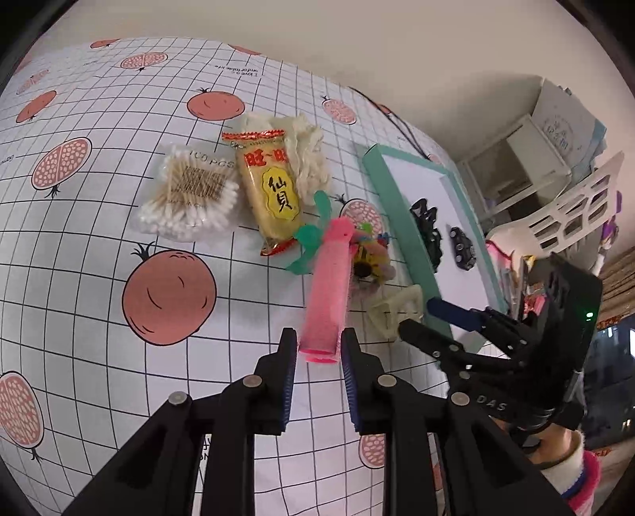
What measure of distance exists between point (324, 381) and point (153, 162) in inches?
9.07

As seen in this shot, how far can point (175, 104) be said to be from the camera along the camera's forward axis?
0.600 feet

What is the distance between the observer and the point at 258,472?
0.413ft

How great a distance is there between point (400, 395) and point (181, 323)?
135mm

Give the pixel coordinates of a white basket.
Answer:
(575, 206)

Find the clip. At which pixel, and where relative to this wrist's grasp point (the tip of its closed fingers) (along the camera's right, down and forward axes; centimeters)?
(393, 309), offset (6.6, -0.3, 7.0)

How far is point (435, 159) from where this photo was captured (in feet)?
1.49

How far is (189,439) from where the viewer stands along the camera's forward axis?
53 mm

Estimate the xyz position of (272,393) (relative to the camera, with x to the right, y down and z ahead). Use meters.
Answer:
(-0.015, 0.042, 0.076)

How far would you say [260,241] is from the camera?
18.7 cm

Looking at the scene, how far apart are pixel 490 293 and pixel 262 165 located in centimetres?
42.8

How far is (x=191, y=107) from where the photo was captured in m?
0.19

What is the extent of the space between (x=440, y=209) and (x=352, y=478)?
0.40m

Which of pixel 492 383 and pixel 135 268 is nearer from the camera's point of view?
pixel 492 383

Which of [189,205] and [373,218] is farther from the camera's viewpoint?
[373,218]

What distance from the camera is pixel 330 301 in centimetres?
13.2

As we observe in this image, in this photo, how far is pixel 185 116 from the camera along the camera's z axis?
0.19 meters

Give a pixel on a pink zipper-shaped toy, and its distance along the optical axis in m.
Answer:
[327,293], 0.135 m

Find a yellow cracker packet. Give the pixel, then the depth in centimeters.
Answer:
(270,190), 16.2 centimeters

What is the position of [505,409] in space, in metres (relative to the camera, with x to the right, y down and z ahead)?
(0.114, 0.083, 0.097)
